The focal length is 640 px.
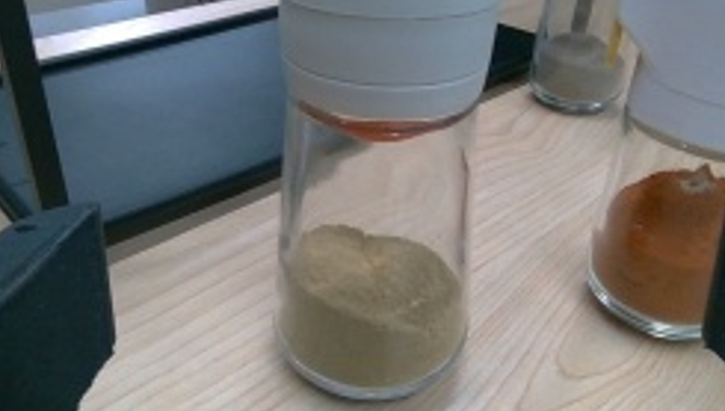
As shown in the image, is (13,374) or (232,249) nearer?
(13,374)

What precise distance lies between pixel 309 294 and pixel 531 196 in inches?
6.70

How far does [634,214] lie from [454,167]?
0.085 m

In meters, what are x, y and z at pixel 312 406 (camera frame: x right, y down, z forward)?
(-0.017, 0.065, 0.209)

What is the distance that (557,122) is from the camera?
400mm

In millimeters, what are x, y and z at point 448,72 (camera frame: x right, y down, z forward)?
(20, -32, 153)

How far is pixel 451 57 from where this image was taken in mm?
151

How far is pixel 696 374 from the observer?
22.9cm

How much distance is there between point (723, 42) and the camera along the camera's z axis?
0.585ft

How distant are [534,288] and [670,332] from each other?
0.171ft

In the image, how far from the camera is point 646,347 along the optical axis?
23.9 centimetres

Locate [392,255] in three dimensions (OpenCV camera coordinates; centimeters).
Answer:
(0.8, 1.4, 17.8)

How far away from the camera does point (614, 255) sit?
0.236m

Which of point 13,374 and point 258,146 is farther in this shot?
point 258,146

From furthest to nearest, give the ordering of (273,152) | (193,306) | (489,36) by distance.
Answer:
1. (273,152)
2. (193,306)
3. (489,36)

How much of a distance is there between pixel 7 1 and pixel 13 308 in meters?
0.160

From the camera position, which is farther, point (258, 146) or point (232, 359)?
point (258, 146)

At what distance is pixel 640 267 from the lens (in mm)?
228

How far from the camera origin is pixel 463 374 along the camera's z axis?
0.224m

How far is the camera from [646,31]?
7.68 inches

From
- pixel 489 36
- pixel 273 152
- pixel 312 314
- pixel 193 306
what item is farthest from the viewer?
pixel 273 152

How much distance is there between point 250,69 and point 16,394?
0.368 metres
